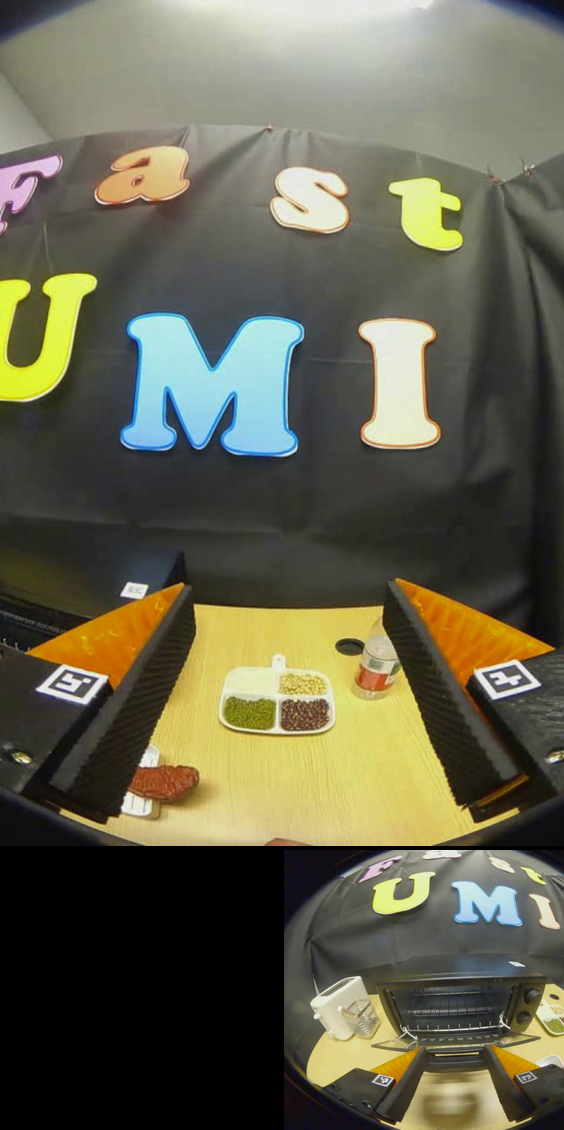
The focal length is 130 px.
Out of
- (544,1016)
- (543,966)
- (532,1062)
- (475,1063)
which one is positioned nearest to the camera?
(475,1063)

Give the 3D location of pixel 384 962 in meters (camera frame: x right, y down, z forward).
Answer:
(-0.196, -0.146, 0.572)

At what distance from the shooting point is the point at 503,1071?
6.4cm

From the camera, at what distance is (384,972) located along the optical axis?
0.59m

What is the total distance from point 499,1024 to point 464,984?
0.17 metres

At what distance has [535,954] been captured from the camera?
0.42 metres

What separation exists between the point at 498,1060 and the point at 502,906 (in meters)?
0.67

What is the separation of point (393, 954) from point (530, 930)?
69.6 centimetres

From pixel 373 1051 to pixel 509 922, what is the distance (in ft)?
2.60

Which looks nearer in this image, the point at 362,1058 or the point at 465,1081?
the point at 465,1081

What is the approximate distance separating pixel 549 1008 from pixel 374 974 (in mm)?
794

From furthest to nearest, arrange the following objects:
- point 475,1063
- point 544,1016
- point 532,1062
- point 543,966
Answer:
1. point 543,966
2. point 544,1016
3. point 532,1062
4. point 475,1063

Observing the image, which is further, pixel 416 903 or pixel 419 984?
pixel 416 903

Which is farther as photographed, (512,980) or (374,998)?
(374,998)

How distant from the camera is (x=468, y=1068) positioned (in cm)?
11.6

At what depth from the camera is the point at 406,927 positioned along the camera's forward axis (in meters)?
0.49

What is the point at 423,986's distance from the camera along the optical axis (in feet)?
0.70

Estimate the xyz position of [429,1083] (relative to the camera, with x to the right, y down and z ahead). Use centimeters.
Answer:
(-0.4, 22.1, 19.1)

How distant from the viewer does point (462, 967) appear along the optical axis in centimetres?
24.7

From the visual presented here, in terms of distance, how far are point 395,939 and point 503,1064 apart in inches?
23.35

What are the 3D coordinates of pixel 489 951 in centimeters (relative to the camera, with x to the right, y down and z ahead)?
(29.0, -20.5, 48.6)

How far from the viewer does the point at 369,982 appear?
0.63m

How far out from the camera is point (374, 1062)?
26.3cm
